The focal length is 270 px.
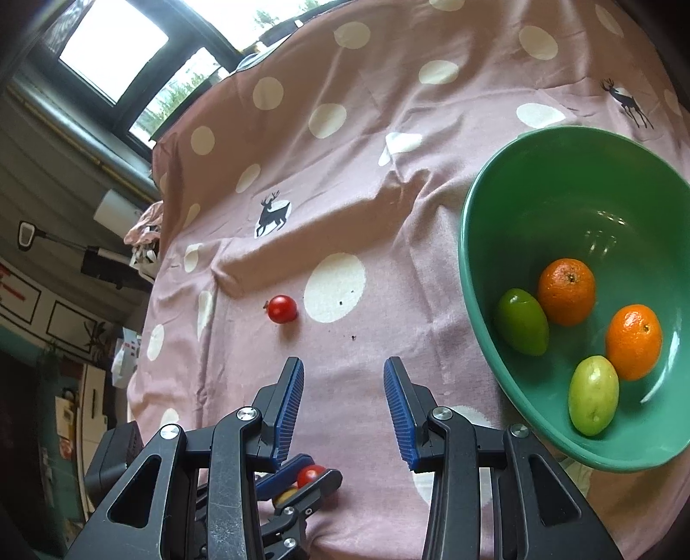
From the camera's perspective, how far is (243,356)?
271 mm

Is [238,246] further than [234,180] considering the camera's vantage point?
No

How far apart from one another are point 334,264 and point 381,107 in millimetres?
259

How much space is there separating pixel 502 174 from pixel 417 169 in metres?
0.09

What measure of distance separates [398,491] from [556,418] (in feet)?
0.36

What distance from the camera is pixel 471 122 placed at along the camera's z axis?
0.802ft

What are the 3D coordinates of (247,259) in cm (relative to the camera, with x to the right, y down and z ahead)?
(-11.2, -4.2, 29.3)

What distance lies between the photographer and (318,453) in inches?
7.25

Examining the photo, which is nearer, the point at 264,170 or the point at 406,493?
the point at 406,493

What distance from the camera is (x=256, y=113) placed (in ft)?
1.35

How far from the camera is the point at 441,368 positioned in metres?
0.15

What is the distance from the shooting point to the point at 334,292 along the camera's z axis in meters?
0.25

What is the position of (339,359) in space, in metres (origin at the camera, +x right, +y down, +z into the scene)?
(-0.004, 0.052, 0.214)

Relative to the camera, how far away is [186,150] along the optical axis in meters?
0.47

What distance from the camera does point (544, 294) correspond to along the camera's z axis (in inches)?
5.04

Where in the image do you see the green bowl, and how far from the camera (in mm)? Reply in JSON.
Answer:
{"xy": [487, 241], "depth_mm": 136}

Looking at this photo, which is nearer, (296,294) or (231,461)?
(231,461)
